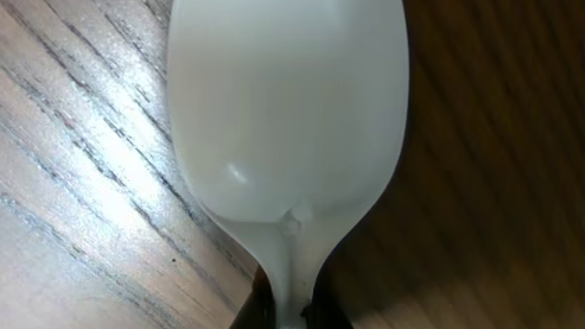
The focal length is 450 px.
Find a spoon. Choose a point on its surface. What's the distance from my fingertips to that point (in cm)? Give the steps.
Where the fingertips would meet: at (281, 314), depth ≈ 9.5 cm
Spoon: at (290, 55), depth ≈ 6.8 cm
Ahead = object depth − fingertip depth = 6.8 − 9.5 = -2.7 cm
Right of the fingertips ≈ 0.2 cm
Down from the fingertips ≈ -4.9 cm
Straight-line distance = √(ahead² + right² + down²) = √((-2.7)² + 0.2² + (-4.9)²) = 5.6 cm
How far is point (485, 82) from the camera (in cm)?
7.3
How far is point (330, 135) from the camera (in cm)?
7.4
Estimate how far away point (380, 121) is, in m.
0.073
